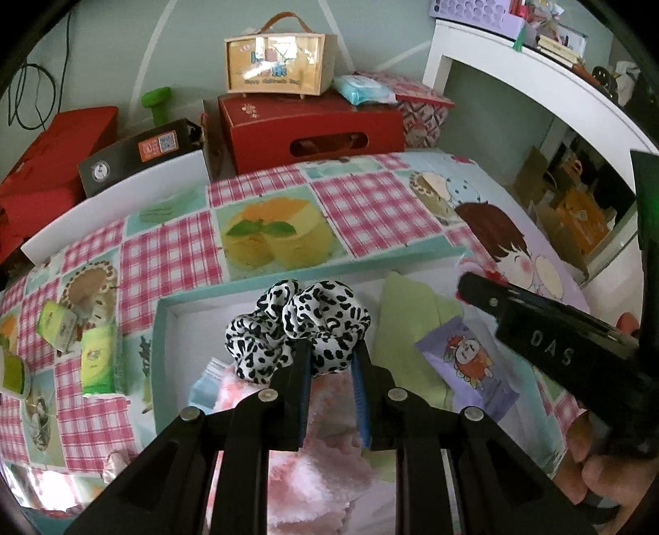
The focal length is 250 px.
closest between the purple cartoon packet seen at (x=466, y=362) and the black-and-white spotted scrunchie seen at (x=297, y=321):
the black-and-white spotted scrunchie
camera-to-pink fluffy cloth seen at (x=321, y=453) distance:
12 centimetres
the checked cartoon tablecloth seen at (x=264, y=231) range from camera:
25 centimetres
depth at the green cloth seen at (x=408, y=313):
21 centimetres
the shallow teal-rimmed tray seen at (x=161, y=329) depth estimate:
16 centimetres
